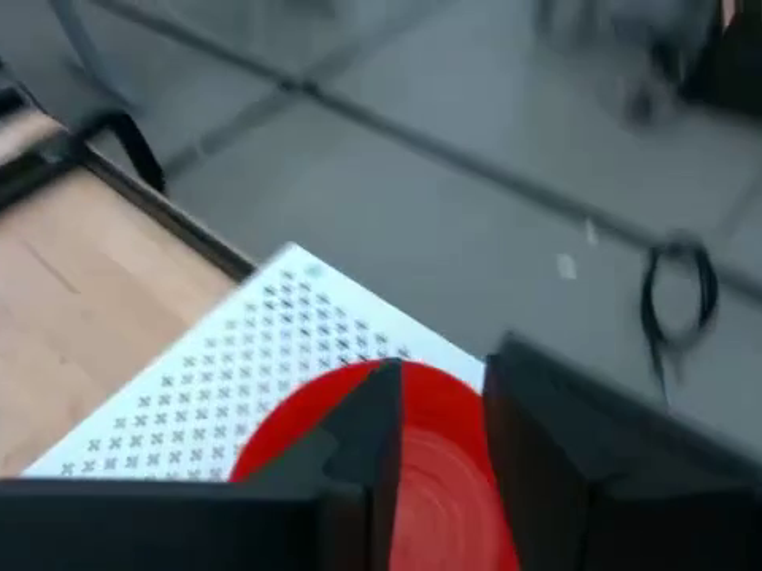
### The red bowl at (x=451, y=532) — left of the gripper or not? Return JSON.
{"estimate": false}

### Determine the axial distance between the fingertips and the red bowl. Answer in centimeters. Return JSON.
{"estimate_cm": 4.6}

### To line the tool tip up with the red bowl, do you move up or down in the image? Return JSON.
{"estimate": "down"}

